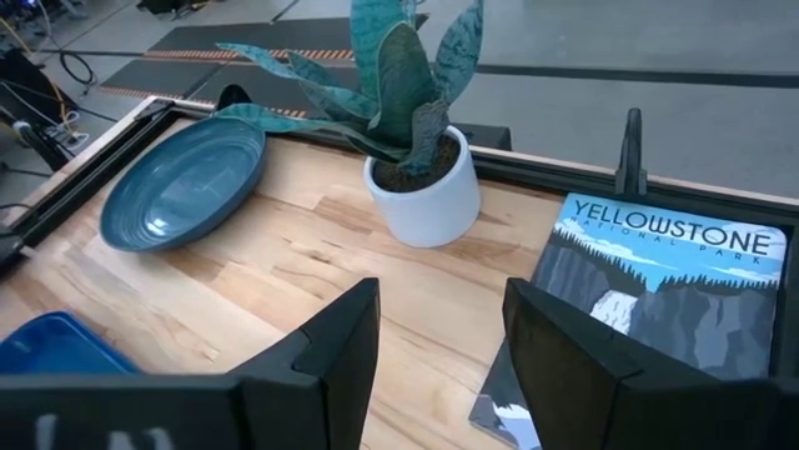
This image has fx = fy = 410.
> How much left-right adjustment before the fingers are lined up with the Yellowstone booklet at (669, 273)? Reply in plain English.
For the Yellowstone booklet at (669, 273): 193 mm to the right.
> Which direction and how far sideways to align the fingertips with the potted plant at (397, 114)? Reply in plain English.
Best guess: 15 mm to the left.
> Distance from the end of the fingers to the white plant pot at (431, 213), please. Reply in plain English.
I'd put it at 253 mm.
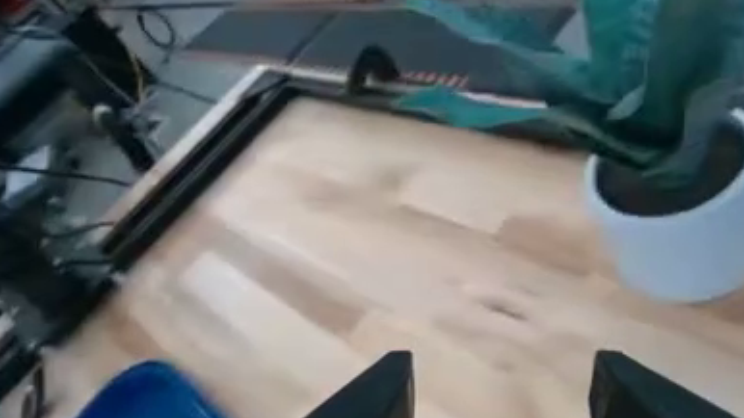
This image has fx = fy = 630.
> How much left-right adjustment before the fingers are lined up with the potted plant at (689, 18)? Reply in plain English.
For the potted plant at (689, 18): 69 mm to the right.
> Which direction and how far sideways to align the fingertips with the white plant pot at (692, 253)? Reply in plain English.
Best guess: 125 mm to the right.
